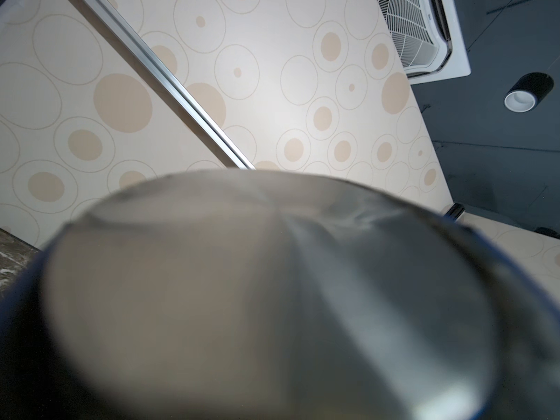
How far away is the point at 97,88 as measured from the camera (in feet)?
1.424

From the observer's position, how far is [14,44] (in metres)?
0.370

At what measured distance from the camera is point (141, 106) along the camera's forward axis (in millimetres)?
472

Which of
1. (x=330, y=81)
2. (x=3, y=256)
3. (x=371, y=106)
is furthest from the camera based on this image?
(x=371, y=106)

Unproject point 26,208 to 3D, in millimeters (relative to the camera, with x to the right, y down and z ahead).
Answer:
(-512, -2, 437)

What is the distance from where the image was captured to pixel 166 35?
45.5cm

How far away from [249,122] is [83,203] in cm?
40.6

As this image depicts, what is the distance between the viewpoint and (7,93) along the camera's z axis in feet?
1.257

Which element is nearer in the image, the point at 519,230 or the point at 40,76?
the point at 40,76

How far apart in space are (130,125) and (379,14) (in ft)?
2.176

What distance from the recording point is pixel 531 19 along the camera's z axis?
1.830 meters

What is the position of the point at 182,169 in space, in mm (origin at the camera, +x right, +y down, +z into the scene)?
(-234, -90, 543)

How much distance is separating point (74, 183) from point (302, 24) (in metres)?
0.603

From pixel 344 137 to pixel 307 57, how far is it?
0.221 meters

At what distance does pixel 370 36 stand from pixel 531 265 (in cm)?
76.8

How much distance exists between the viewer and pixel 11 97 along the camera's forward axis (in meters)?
0.387

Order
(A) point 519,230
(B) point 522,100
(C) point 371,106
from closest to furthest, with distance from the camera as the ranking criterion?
(C) point 371,106
(A) point 519,230
(B) point 522,100

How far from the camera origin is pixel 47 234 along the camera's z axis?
0.464 m

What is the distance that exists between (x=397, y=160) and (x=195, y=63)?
0.647 metres

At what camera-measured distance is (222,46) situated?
0.500 m

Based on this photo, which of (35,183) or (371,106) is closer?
(35,183)

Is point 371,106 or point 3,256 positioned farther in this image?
point 371,106

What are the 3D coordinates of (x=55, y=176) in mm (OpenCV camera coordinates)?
(-457, -63, 445)
